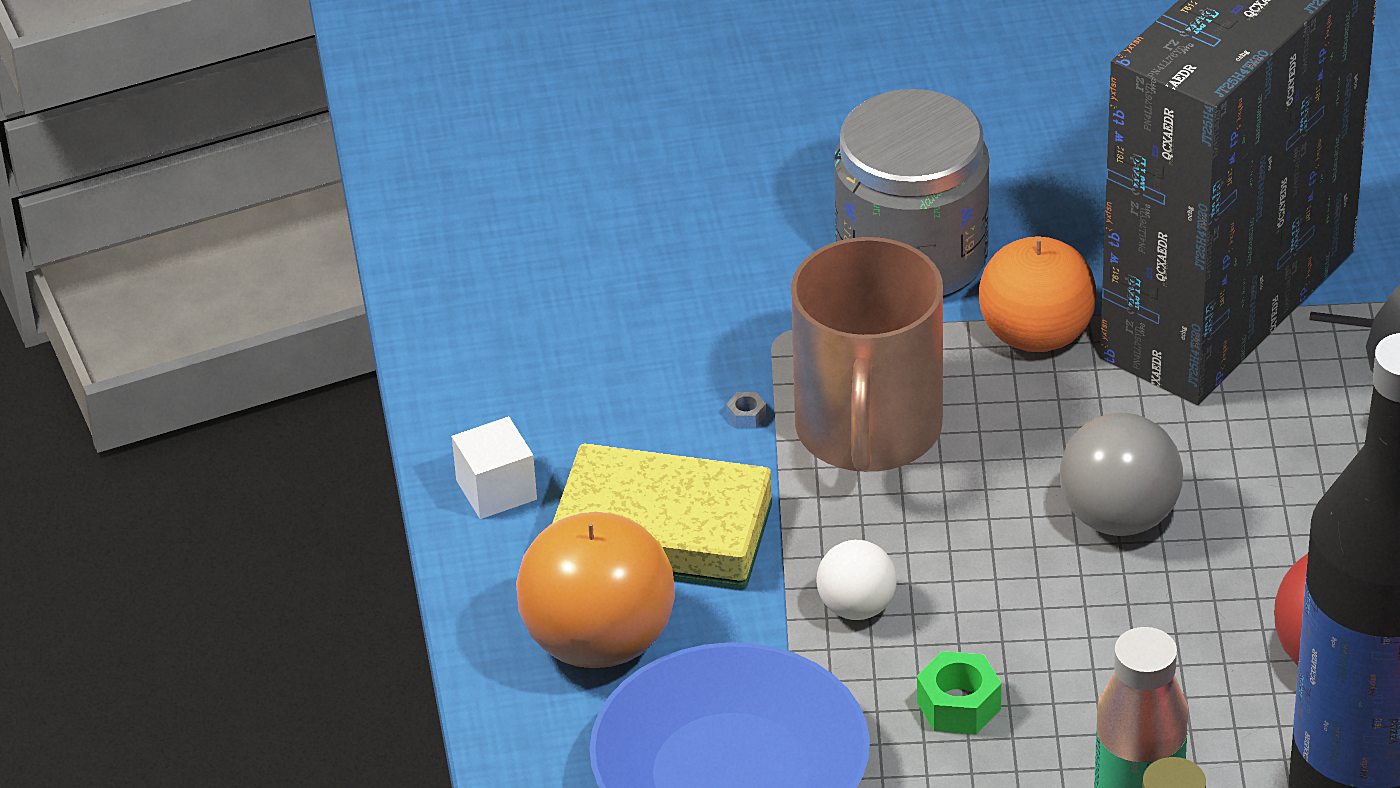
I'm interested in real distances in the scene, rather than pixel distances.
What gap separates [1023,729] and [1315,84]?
1.318ft

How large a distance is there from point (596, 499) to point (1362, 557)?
0.473m

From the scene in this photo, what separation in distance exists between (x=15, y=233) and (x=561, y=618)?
1546 millimetres

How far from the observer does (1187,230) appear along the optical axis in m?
2.340

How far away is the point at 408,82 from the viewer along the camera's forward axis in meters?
2.659

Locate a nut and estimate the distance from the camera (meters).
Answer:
(959, 677), 2.263 meters

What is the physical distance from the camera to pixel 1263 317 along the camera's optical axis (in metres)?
2.442

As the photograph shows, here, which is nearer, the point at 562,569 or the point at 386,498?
the point at 562,569

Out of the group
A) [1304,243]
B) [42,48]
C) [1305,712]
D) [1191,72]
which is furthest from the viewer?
[42,48]

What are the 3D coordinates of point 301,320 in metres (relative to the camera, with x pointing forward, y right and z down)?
(3.757, -0.348, -0.064)

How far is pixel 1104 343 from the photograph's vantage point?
244.0 cm

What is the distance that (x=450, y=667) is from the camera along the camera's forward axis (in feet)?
7.535

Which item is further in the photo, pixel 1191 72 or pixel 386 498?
pixel 386 498

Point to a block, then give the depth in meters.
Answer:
[494,467], 2.358 meters

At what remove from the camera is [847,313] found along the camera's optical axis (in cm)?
241.6

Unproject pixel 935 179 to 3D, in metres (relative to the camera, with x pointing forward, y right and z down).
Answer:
(2.432, 0.133, -0.121)

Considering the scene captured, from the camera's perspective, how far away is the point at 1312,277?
8.124ft

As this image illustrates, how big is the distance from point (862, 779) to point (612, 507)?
22.2 centimetres

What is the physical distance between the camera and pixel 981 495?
237.4 cm
